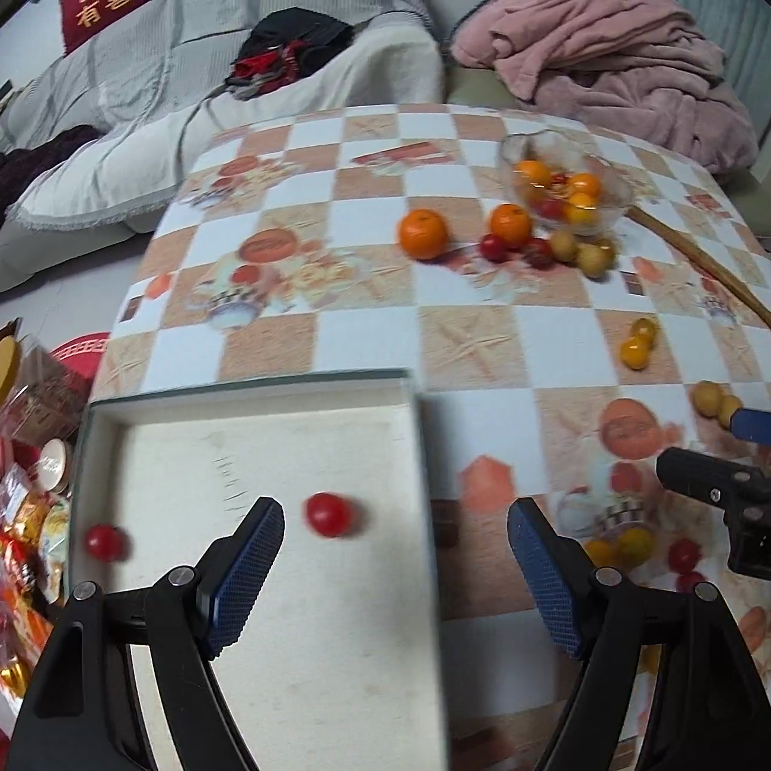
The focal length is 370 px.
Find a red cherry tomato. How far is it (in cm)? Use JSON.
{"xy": [330, 515], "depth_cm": 16.5}
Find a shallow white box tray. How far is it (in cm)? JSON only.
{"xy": [330, 678], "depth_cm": 14.5}
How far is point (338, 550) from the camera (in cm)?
17.4
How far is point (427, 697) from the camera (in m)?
0.141
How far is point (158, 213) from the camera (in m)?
0.812
